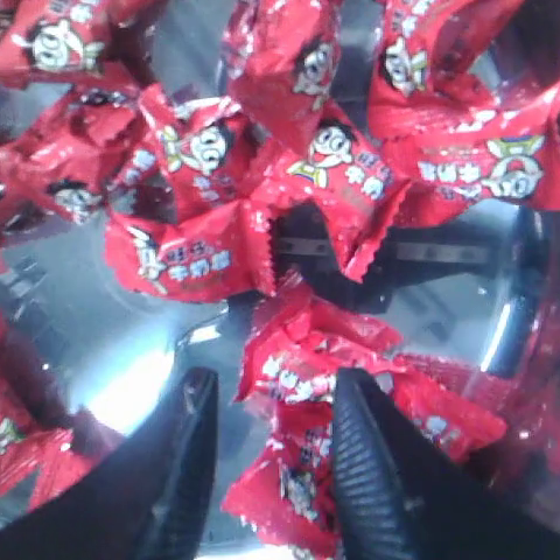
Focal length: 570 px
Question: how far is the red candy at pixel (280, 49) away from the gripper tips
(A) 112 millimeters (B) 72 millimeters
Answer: (B) 72 millimeters

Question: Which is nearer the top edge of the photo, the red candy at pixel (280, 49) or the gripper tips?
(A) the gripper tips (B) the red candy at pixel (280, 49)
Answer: (B) the red candy at pixel (280, 49)

